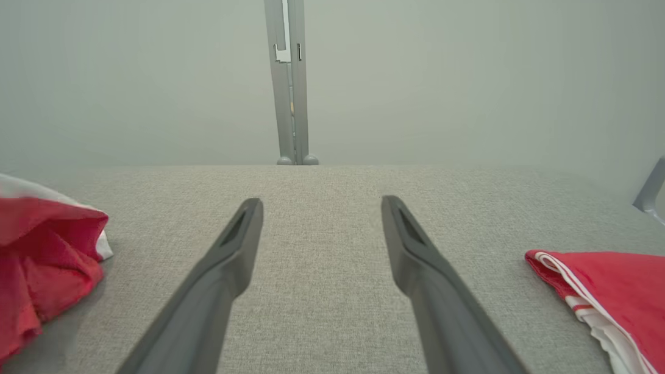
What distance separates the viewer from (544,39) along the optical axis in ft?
2.10

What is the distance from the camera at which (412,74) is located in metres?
0.67

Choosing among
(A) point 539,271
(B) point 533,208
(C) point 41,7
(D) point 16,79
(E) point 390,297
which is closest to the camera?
(E) point 390,297

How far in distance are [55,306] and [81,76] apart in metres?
0.68

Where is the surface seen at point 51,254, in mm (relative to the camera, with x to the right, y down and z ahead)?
(-209, 51, 204)

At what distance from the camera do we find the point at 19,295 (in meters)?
0.17

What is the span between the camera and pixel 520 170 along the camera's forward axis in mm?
448

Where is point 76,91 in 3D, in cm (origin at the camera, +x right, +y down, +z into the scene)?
(-60.6, -22.8, 65.1)

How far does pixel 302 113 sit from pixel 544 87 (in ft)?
1.80

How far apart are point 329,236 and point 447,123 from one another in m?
0.56

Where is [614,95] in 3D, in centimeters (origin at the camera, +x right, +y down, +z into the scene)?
(64.6, -21.1, 70.5)

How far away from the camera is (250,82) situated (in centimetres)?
66.2

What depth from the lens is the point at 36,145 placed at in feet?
2.35

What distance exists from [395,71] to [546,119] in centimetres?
38.4

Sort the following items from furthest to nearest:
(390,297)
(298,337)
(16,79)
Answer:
(16,79) → (390,297) → (298,337)

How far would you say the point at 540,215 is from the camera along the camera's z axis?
1.116 ft

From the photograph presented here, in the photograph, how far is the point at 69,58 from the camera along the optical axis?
2.011 feet

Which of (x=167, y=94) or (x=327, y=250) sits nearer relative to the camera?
(x=327, y=250)

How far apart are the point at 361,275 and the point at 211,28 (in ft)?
1.97

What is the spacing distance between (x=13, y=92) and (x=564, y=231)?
3.600 ft

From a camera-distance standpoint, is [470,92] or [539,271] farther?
[470,92]

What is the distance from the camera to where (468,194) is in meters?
0.38

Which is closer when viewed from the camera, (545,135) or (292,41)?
(292,41)
